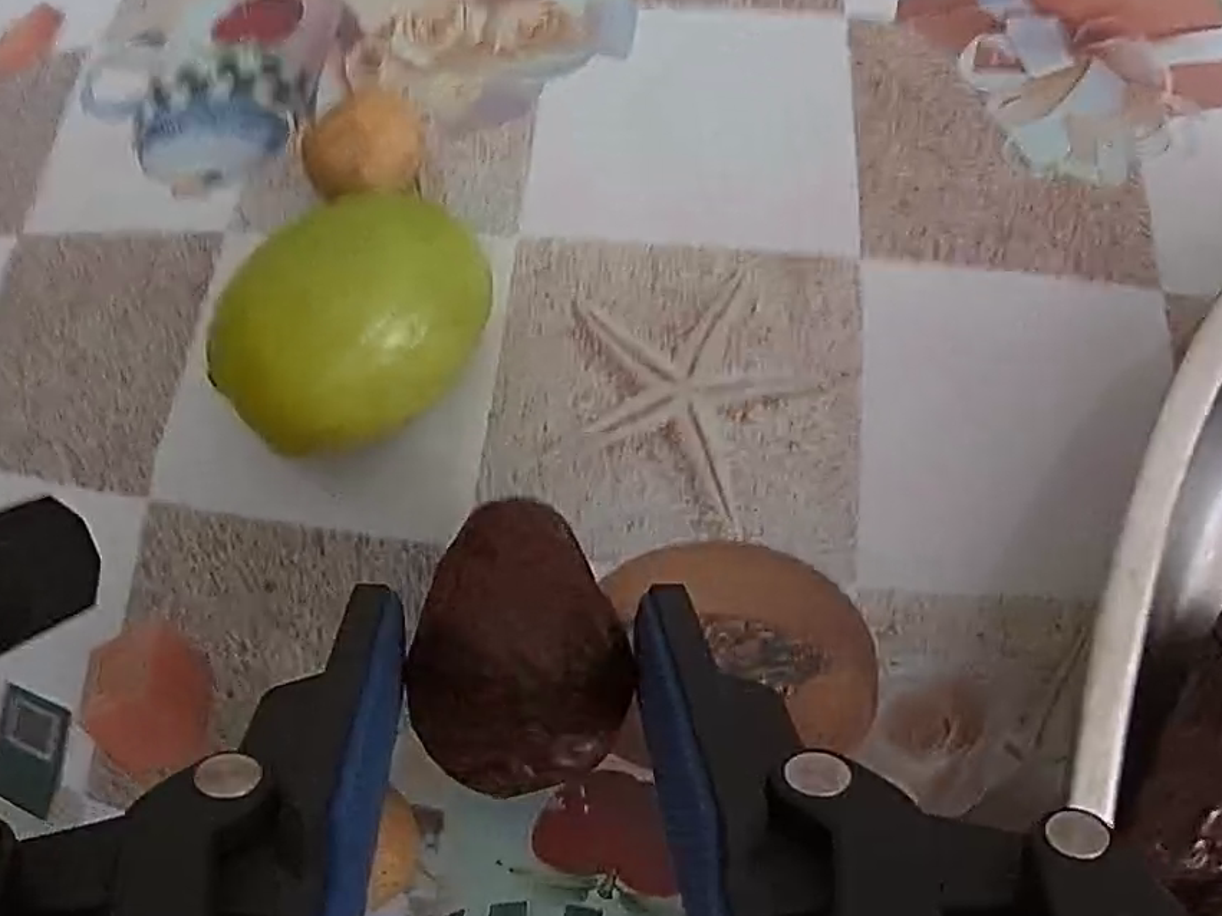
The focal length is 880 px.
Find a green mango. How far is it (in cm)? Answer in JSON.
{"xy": [359, 309], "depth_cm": 13.0}
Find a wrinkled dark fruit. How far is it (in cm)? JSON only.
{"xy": [1198, 801], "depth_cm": 8.8}
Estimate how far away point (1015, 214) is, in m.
0.149
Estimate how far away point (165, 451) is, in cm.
16.5
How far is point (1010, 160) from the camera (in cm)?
15.2
